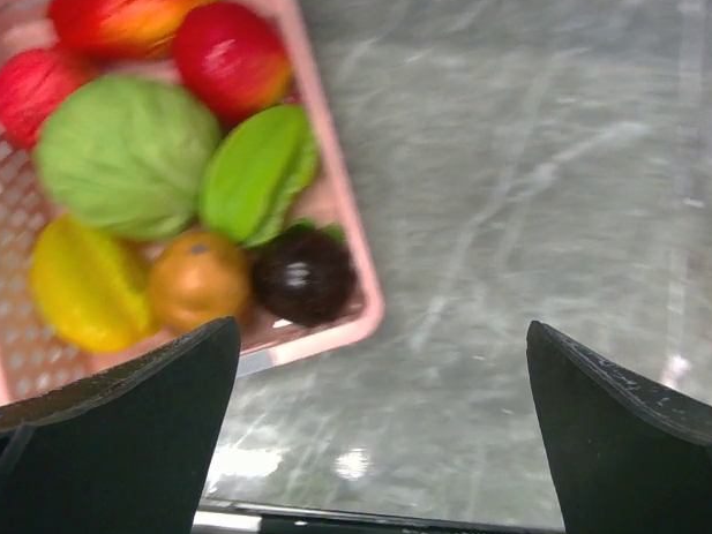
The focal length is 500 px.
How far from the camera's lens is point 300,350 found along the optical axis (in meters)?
0.277

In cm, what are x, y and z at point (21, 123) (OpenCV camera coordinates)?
(-20.2, -8.7, 32.1)

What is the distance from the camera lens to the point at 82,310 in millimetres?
313

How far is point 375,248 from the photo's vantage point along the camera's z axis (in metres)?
0.364

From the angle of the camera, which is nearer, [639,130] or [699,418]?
[699,418]

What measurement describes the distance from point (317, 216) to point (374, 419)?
0.494 ft

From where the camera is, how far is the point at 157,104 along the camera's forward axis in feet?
0.929

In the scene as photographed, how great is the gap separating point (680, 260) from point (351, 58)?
29.4cm

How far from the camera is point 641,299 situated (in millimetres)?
356

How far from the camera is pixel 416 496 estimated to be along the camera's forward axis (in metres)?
0.349

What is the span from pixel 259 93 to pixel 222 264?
0.362 feet

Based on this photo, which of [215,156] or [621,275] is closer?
[215,156]

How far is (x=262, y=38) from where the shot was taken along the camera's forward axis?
30.8 cm

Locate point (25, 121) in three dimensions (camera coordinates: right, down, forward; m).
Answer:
(-0.199, -0.088, 0.320)

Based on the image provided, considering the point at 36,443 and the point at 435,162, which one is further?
the point at 435,162

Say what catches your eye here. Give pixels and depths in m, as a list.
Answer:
- pink basket (336, 178): 0.286 m

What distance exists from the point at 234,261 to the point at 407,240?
128mm

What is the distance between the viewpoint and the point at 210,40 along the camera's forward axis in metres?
0.303
